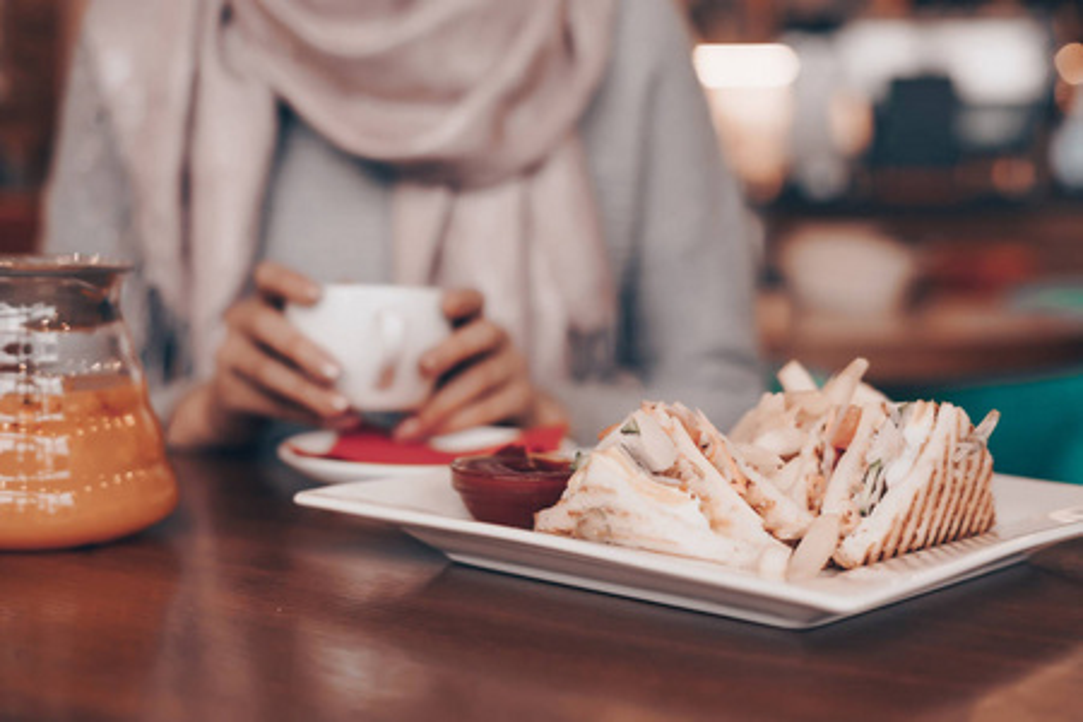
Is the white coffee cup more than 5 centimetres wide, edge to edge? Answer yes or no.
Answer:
yes
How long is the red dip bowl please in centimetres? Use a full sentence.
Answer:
The real-world length of the red dip bowl comes to approximately 5.5 centimetres.
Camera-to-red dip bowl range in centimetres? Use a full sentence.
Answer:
The camera sees the red dip bowl at a depth of 85.1 centimetres.
